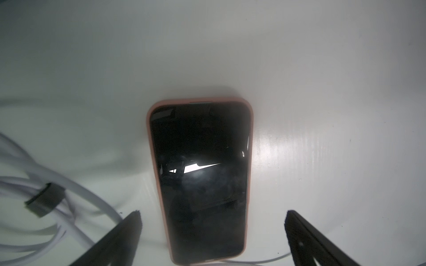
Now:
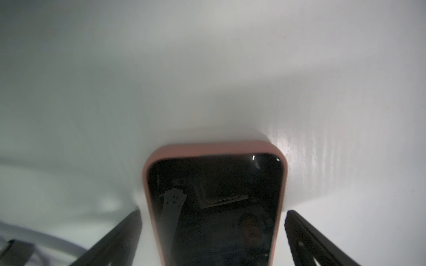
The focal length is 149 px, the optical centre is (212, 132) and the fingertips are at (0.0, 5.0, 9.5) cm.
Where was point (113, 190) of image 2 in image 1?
[122, 141]
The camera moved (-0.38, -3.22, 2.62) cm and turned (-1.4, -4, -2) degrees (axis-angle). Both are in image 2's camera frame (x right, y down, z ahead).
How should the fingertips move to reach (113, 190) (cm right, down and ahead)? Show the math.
Same point in image 1: (122, 141)
Lens distortion: small
Corrected for the turn = (122, 141) rotated by (1.4, 4, 2) degrees = (136, 134)
Shift in y = 134 − 190 = -56 px
Pixels from centre = 134 − 132 = 2 px
Depth = (focal length × move down − pixels from centre × move ahead) ÷ shift = (149 × (-3.22) − 2 × 2.62) ÷ (-56) = (-479.78 − 5.24) ÷ (-56) = -485.02 ÷ (-56) = 8.7 cm
Right of the camera ≈ -5.8 cm
Down from the camera ≈ 3.2 cm
Offset = (right, down, depth) − fingertips = (-5.8, 3.2, 8.7) − (0.0, 5.0, 9.5) = (-5.8, -1.8, -0.8) cm
Is that point where the fingertips would close? no
